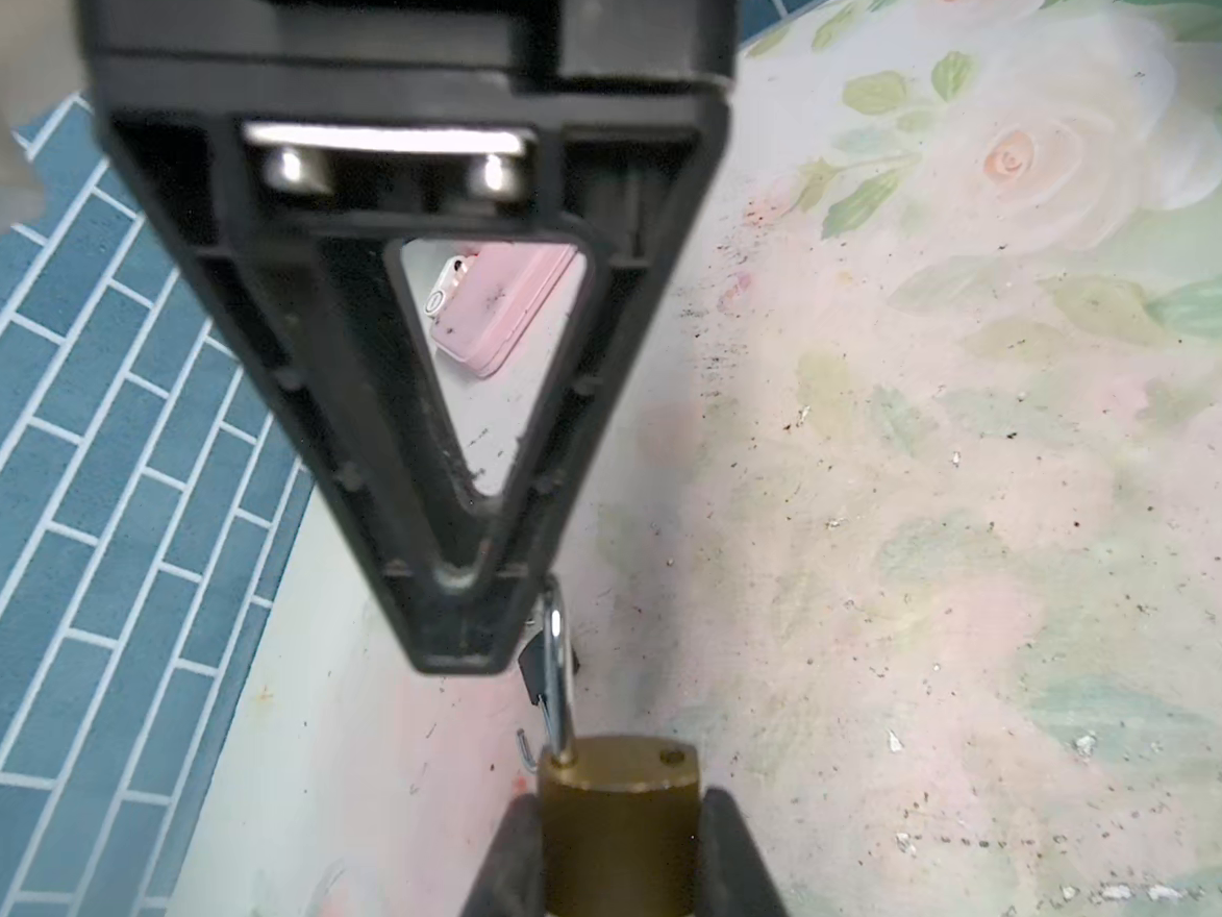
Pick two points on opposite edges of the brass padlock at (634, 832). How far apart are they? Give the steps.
True span ~ 1.9 cm
Edge pixels: (542, 832), (697, 832)
Apparent span = 697 - 542 = 155 px
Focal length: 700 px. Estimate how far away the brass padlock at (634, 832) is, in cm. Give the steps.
Depth = focal length * true span / apparent span = 700 * 1.9 / 155 = 8.6 cm
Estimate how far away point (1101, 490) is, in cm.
26.7
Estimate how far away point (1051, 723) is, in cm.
24.4
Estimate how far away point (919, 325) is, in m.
0.346
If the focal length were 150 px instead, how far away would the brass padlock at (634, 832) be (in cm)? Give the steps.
Depth = focal length * true span / apparent span = 150 * 1.9 / 155 = 1.8 cm
